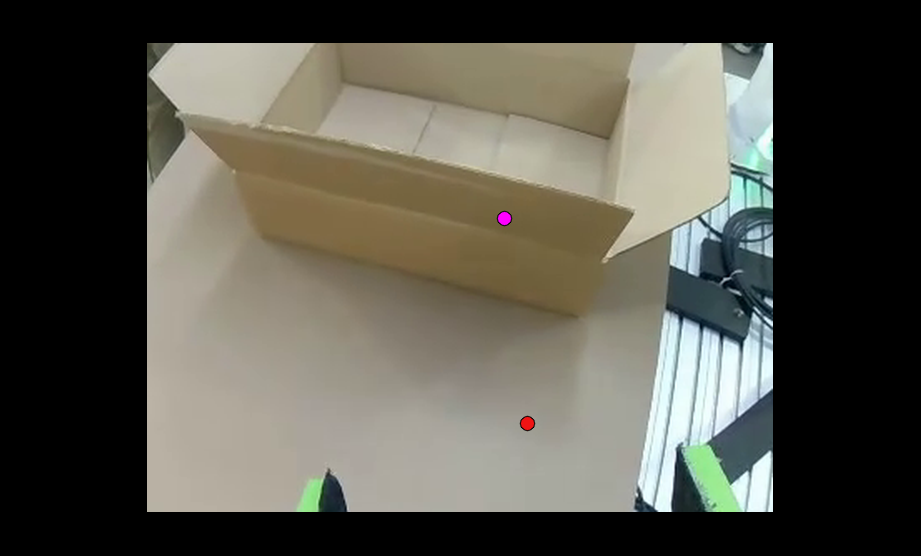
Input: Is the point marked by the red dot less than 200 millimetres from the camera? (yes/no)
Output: No
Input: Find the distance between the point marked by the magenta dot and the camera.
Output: The point marked by the magenta dot is at a depth of 465 millimetres.
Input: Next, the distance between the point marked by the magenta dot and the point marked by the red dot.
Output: The straight-line distance between the point marked by the magenta dot and the point marked by the red dot is 190 millimetres.
